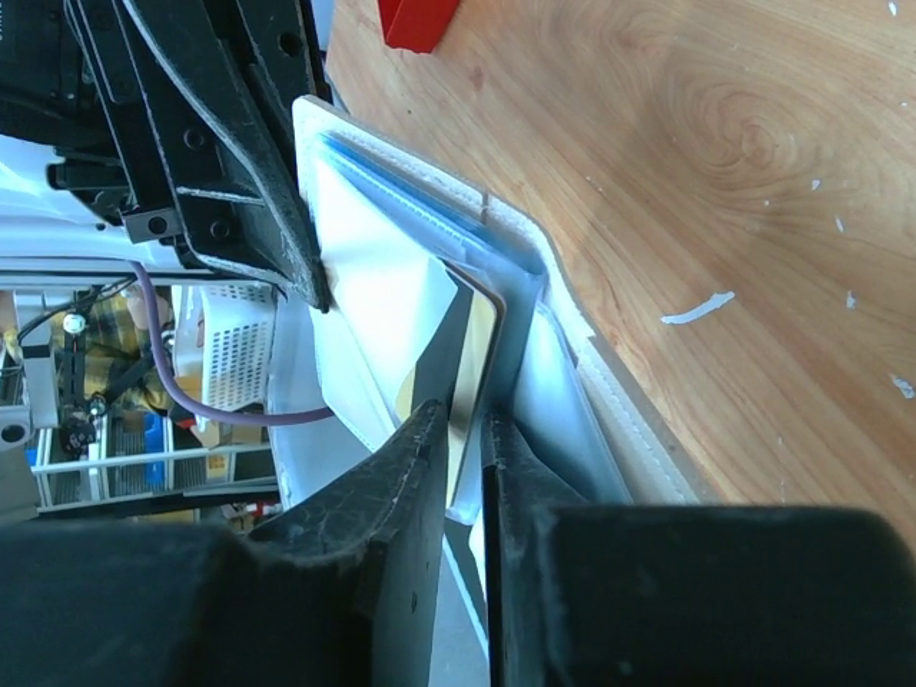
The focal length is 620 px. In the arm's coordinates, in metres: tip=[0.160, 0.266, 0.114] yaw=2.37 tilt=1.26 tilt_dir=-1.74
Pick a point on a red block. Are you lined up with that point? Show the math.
Red block: at (420, 27)
Where the gripper would land if lowered vertically: (741, 397)
Offset right in the picture ≈ -0.210 m
Offset up in the picture ≈ 0.217 m
Picture right, in the arm's axes = (cos(yaw), sin(yaw)) = (cos(2.37), sin(2.37)) = (-0.717, 0.697)
Picture up, in the arm's axes = (-sin(yaw), cos(yaw)) = (-0.697, -0.717)
Move = offset right × picture right + offset up × picture up = -0.210 × (-0.717, 0.697) + 0.217 × (-0.697, -0.717) = (-0.001, -0.302) m
New position = tip + move = (0.160, 0.266) + (-0.001, -0.302) = (0.159, -0.036) m
Distance to move = √((-0.001)² + (-0.302)²) = 0.302 m
Lined up (within 0.02 m)? 0.302 ≥ 0.02, so no
